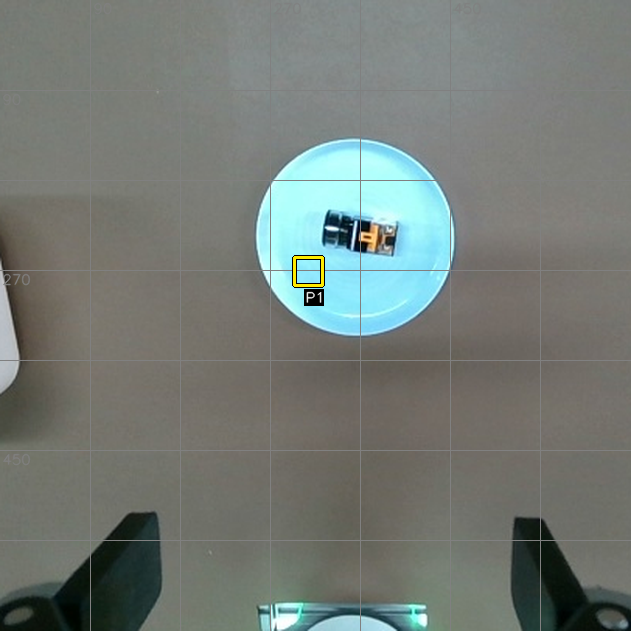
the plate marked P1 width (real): 186 mm.
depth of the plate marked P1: 588 mm.
